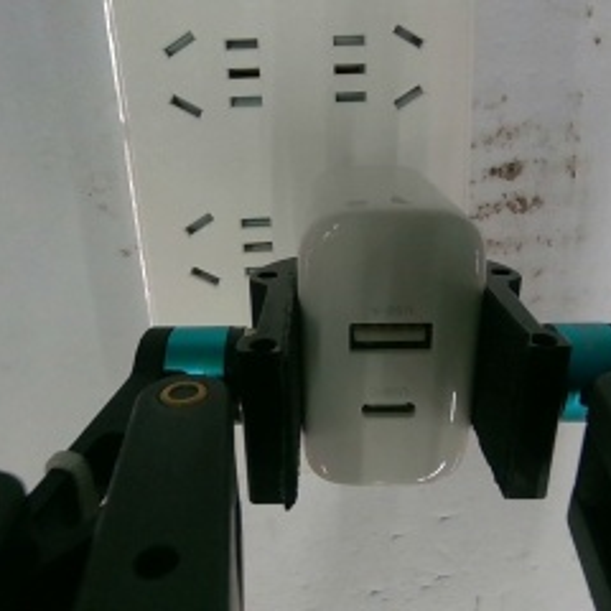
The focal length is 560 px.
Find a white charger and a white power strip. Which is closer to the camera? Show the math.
White charger: pixel (390, 248), depth ~ 9.0 cm
White power strip: pixel (278, 90), depth ~ 13.5 cm
Compare the depths: 9.0 < 13.5
Closer: white charger
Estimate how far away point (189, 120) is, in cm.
13.5
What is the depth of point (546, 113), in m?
0.170
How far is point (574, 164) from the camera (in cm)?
17.6
